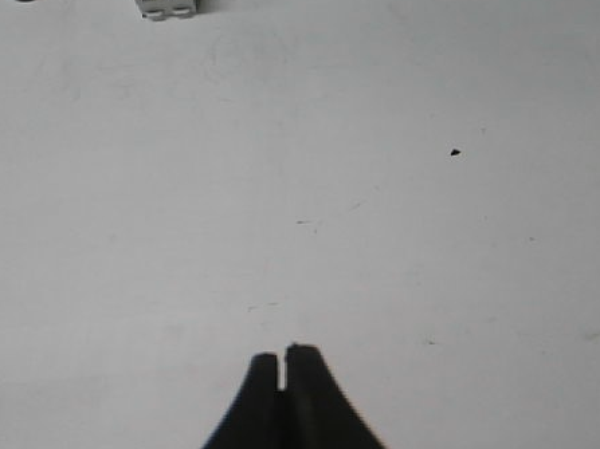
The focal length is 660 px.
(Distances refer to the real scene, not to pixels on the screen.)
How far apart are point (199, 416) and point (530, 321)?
178 millimetres

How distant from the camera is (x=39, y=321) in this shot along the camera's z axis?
360mm

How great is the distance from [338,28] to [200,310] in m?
0.196

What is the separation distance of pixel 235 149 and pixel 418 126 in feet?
0.355

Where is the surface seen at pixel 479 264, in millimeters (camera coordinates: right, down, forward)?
(96, 22, 358)

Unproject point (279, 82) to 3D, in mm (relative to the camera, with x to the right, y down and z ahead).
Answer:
(-12, -87, 406)

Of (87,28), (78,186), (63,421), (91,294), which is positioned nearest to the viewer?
(63,421)

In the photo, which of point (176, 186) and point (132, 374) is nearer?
point (132, 374)

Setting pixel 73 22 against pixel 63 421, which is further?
pixel 73 22

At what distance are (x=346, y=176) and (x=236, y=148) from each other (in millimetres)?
68

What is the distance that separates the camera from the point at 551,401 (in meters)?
0.333

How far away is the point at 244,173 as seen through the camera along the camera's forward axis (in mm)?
385

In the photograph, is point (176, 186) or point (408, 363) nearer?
point (408, 363)

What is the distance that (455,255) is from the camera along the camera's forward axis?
361 mm

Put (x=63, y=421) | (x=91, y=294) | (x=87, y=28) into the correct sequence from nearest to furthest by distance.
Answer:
(x=63, y=421) < (x=91, y=294) < (x=87, y=28)

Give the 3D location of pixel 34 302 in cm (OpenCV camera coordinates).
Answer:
(-14.7, 4.3, 36.4)

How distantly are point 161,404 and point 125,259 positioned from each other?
8.3 cm

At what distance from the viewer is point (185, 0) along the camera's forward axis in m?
0.413

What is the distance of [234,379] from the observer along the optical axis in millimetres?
344

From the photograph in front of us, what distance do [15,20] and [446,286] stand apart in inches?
12.71

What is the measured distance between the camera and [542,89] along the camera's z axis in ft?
1.295

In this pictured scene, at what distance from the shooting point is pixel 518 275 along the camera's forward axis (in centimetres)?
35.6

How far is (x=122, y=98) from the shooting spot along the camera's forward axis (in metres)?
0.408
